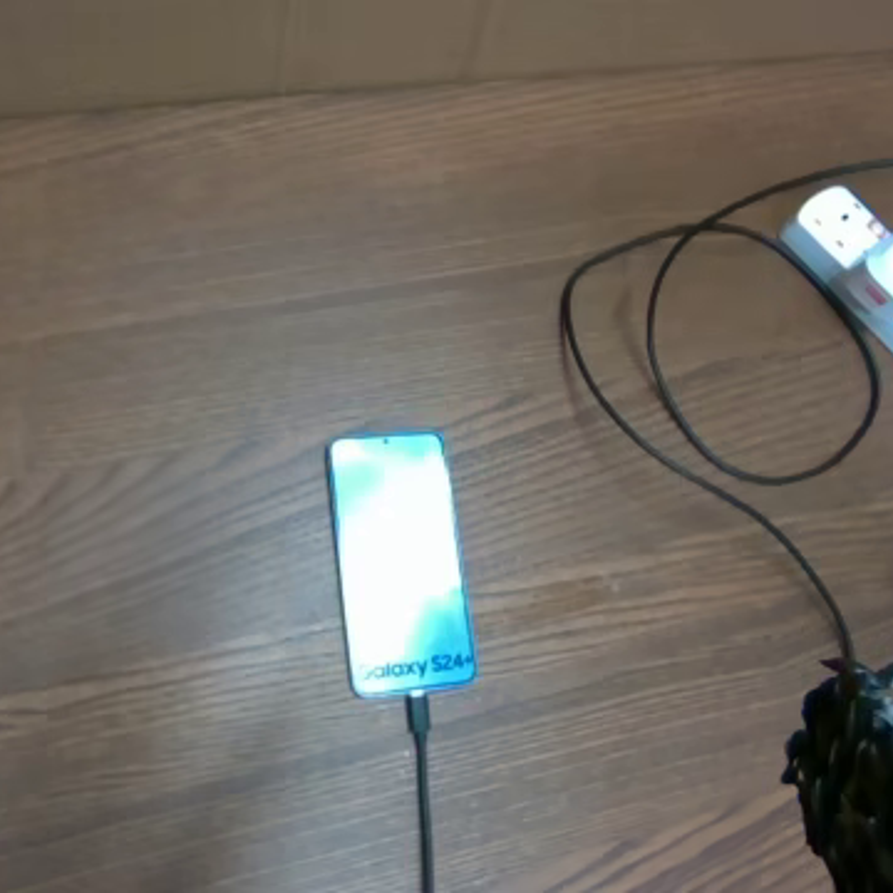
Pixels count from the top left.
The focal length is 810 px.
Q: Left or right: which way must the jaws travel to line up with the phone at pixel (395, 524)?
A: right
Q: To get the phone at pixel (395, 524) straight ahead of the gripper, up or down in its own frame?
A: down
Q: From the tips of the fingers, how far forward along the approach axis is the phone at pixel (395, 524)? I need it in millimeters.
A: 358 millimeters
